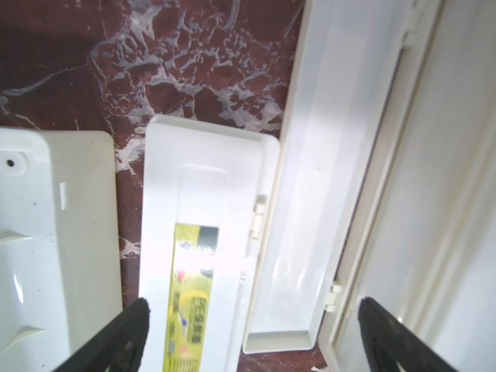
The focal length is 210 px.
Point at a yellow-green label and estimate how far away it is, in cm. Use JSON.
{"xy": [195, 239], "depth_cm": 15.3}
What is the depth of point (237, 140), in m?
0.138
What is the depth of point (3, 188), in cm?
16.1
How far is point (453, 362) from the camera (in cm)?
12.8
